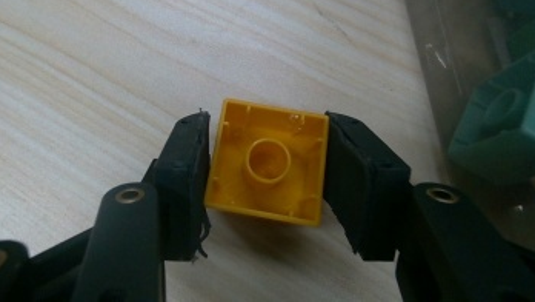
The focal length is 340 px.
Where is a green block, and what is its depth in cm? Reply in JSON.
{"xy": [506, 145], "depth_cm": 9.2}
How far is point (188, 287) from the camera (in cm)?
10.5
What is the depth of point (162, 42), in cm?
13.1
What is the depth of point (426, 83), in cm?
12.7
